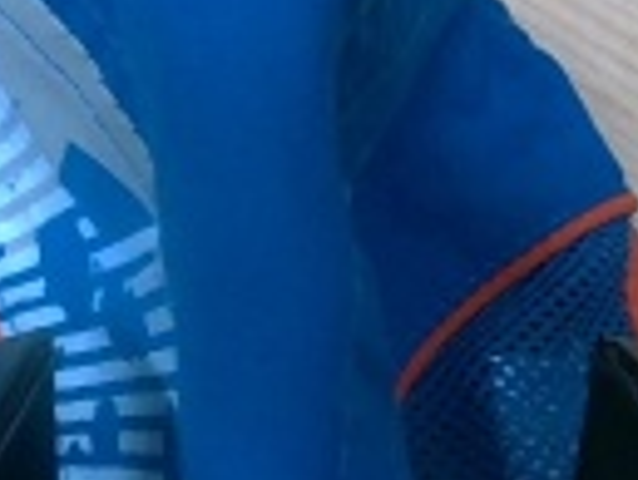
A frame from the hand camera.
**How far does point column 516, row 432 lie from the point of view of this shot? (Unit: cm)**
11.0 cm or so.

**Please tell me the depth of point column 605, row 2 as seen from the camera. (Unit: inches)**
7.5 in or so.

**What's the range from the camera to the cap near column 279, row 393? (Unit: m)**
It's roughly 0.072 m from the lens.

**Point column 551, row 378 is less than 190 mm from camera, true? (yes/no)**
Yes.

